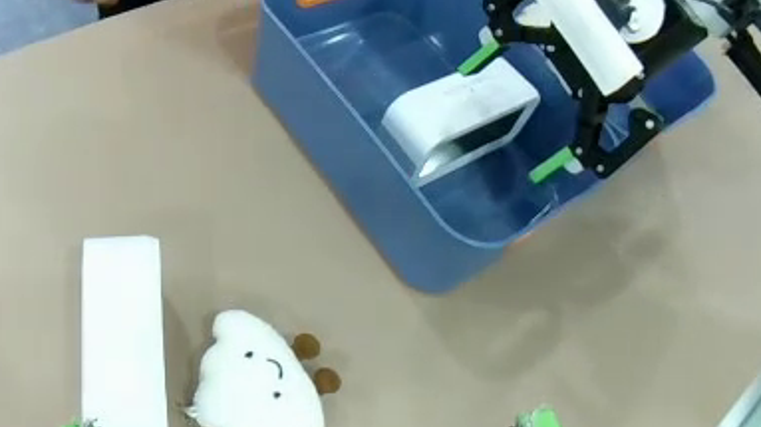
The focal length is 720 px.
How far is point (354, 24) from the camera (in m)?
0.653
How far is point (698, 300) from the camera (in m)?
0.615
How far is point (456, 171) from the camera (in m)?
0.605
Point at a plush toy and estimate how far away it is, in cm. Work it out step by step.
Location: (257, 398)
Opposite edges: (199, 376), (322, 415)
Size in the image = sqrt((322 - 199)^2 + (415 - 376)^2) = 129 px
Actual size: about 8.1 cm
Depth = focal length * actual size / size in the image = 720 * 8.1 / 129 = 45.2 cm
